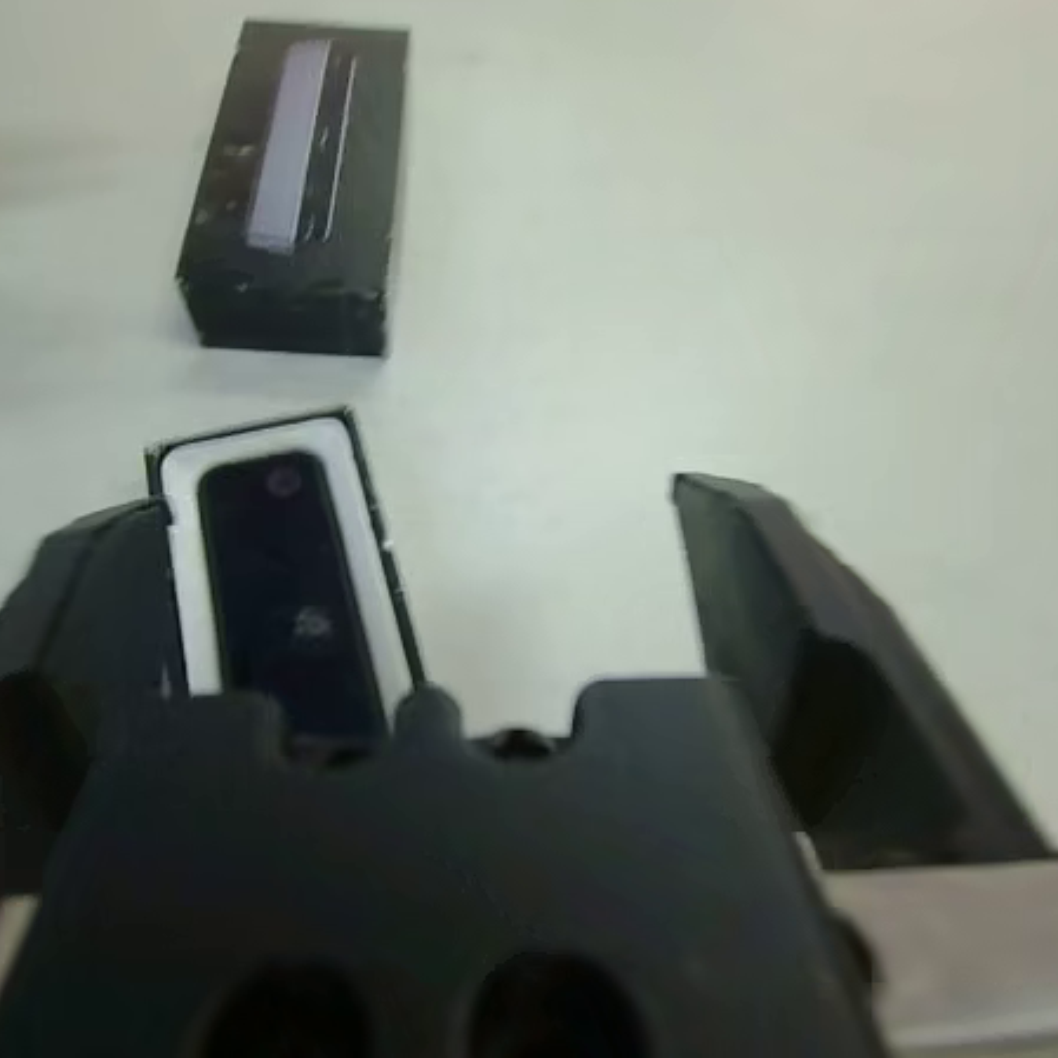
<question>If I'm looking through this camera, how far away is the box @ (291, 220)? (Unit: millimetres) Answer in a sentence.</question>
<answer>From the viewpoint of this photo, the box @ (291, 220) is 183 millimetres away.</answer>
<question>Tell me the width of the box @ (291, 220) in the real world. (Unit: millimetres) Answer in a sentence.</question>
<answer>The breadth of the box @ (291, 220) is about 52 millimetres.</answer>
